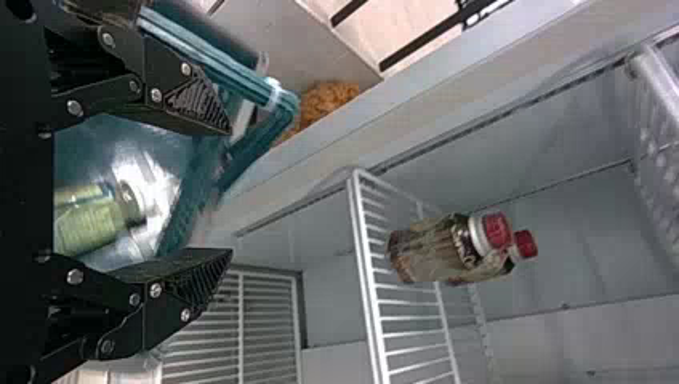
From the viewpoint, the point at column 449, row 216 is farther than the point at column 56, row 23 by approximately 27.4 cm.
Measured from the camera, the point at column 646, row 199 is 50.3 cm away.
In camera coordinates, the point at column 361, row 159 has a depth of 41.3 cm.
